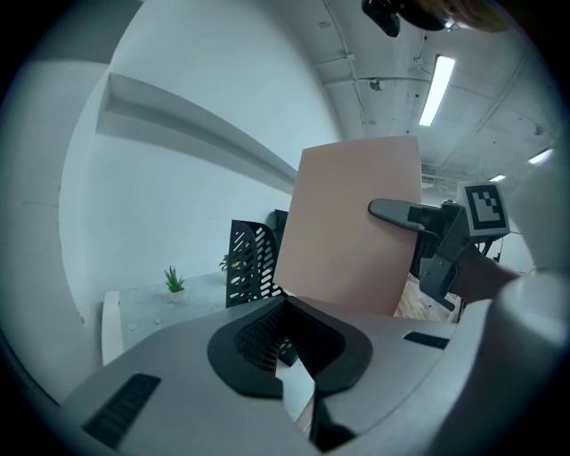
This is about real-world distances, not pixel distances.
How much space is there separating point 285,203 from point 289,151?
1.550ft

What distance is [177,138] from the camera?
434 mm

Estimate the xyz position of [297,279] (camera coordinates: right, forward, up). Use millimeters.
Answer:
(24, 236, -91)

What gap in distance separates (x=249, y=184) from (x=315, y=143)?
947mm

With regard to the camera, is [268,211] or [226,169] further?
[268,211]

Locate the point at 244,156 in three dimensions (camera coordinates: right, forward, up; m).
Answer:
(-0.254, 0.770, 0.465)

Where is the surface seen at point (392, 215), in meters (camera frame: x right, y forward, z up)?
(0.146, 0.154, 0.020)

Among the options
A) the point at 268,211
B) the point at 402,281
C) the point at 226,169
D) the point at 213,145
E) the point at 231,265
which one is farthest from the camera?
the point at 268,211

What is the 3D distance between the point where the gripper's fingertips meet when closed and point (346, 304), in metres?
0.126

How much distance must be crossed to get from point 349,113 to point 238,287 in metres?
3.022

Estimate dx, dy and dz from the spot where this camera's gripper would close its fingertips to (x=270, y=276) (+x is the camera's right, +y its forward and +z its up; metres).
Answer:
(-0.050, 0.272, -0.085)

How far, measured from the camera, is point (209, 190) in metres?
0.626

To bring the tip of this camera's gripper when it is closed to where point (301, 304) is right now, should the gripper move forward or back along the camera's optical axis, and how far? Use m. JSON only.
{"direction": "back", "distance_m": 0.021}

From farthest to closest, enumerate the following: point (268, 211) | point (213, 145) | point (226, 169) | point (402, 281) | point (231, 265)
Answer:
point (268, 211) > point (226, 169) > point (213, 145) > point (231, 265) > point (402, 281)

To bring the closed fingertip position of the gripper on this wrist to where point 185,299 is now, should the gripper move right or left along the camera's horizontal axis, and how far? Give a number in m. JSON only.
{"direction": "left", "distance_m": 0.369}

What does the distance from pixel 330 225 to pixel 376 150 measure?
6.13 inches

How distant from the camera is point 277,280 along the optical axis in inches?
10.36

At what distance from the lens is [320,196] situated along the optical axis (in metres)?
0.241

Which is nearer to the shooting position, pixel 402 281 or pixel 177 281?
pixel 402 281

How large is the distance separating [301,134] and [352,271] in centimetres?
120.6

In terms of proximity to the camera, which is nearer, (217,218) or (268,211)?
(217,218)

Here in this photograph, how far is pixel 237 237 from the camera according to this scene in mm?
342

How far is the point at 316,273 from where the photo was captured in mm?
219

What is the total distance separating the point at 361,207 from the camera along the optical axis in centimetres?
19.8

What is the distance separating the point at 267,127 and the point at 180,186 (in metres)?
0.577

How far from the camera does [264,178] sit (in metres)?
0.958

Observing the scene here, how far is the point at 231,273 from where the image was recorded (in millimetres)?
357
